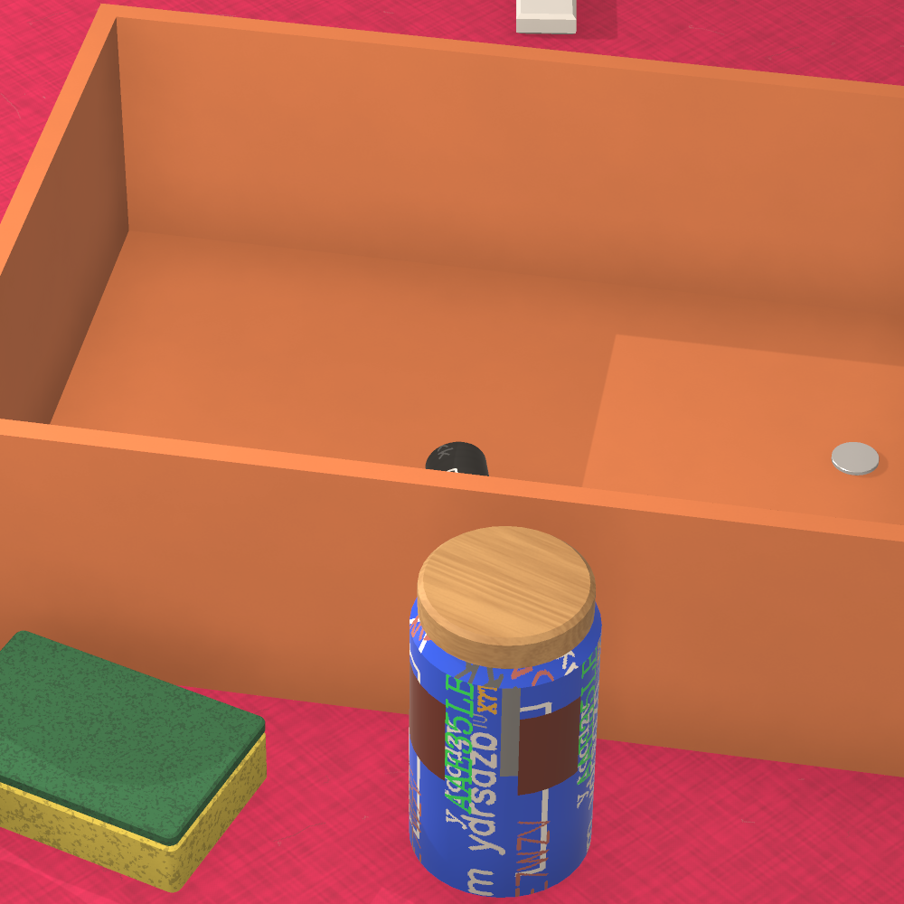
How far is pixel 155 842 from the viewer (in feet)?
4.357

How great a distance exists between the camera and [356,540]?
4.474ft

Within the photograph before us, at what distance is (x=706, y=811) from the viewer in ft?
4.522

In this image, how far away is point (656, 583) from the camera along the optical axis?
1.352m

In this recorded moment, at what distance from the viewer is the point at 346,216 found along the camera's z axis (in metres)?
1.633

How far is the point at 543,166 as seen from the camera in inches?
62.85

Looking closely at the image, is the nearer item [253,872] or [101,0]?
[253,872]

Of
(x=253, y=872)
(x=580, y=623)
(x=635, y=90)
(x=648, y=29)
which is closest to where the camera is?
(x=580, y=623)

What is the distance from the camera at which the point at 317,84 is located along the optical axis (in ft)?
5.214

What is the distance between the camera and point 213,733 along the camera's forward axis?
4.471 ft

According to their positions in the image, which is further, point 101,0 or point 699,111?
point 101,0

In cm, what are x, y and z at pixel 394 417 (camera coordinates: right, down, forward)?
(-2.5, -1.5, 155.6)

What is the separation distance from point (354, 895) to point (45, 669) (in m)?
0.153

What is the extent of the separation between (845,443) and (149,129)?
1.137 feet

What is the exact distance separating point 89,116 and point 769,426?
325mm

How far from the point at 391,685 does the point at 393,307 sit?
0.852 ft

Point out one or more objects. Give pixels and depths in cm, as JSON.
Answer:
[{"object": "coin", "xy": [855, 458], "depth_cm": 153.4}]

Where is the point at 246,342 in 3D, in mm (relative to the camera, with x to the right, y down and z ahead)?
(-92, -49, 1596)
